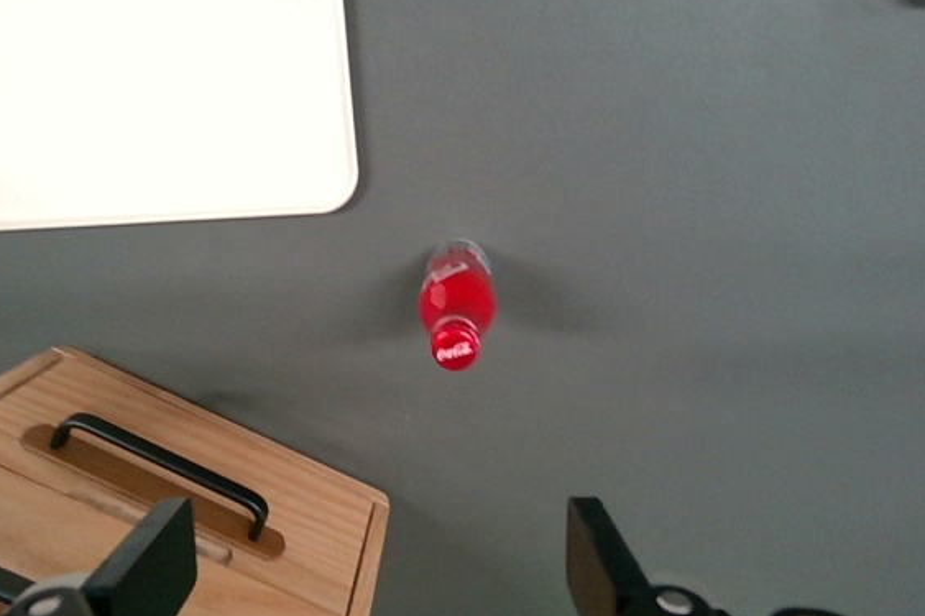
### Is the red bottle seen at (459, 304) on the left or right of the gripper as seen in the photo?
My answer: right.

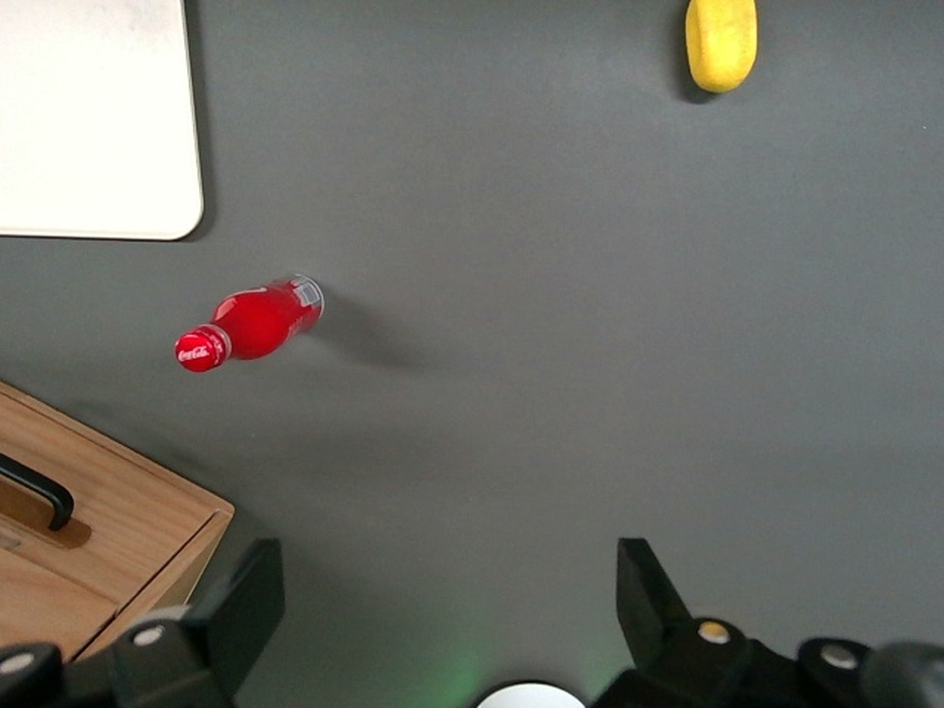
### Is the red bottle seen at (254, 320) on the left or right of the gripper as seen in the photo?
My answer: left.

